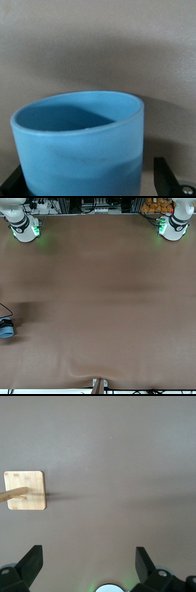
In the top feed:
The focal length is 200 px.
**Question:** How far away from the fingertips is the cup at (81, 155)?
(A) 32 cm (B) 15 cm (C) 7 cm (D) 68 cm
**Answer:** C

